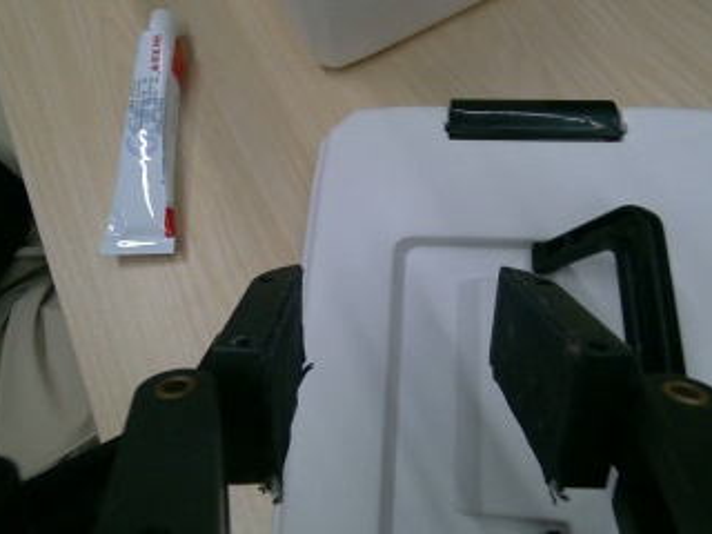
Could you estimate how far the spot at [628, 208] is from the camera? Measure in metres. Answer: 0.143 meters
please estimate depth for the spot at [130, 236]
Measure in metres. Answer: 0.220 meters
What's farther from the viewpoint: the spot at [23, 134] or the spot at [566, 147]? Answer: the spot at [23, 134]
